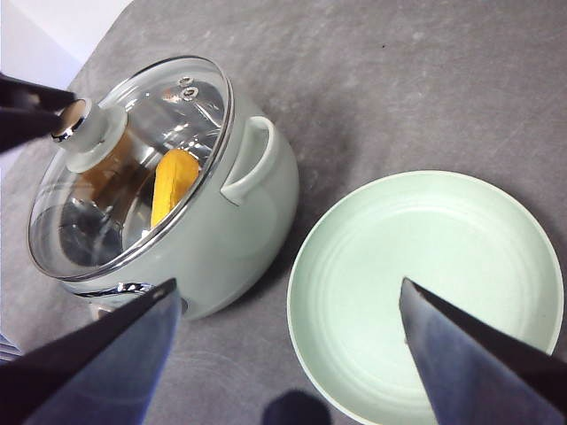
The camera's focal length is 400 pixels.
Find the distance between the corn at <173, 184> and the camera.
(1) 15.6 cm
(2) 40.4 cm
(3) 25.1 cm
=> (2)
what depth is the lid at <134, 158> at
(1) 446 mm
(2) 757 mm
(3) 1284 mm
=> (1)
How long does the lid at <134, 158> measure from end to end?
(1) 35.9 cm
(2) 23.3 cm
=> (2)
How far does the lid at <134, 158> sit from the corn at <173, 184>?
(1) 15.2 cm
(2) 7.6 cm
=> (2)
